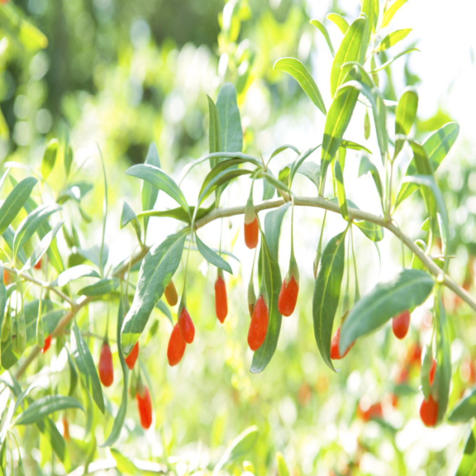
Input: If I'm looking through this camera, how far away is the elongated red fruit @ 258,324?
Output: 0.220m
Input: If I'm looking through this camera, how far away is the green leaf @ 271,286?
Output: 0.238m
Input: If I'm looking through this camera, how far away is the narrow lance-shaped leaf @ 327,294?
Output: 0.224m
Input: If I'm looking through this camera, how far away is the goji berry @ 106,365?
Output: 0.246m
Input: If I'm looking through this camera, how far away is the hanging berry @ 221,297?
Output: 0.232m
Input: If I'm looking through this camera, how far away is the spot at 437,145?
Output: 0.229m
